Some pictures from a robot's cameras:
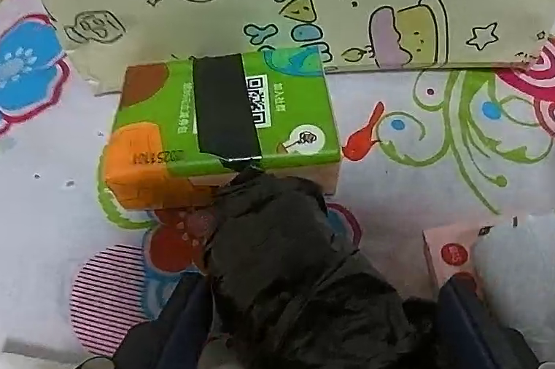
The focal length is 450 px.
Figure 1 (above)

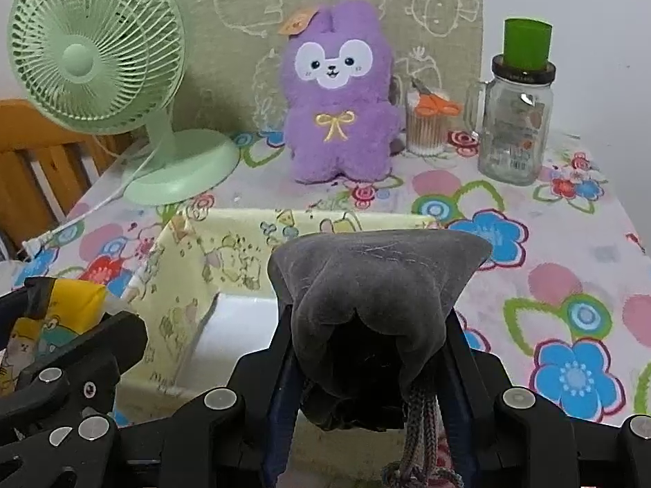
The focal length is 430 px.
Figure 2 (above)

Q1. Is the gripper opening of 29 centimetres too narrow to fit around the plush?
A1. No

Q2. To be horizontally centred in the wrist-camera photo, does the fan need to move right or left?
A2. Right

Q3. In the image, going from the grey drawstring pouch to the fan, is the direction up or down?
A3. Up

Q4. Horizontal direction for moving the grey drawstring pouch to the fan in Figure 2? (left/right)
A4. Left

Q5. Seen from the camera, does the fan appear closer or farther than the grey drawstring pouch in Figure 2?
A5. Farther

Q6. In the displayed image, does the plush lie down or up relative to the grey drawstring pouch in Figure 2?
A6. Up

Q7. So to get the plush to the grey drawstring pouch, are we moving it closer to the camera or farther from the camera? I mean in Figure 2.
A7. Closer

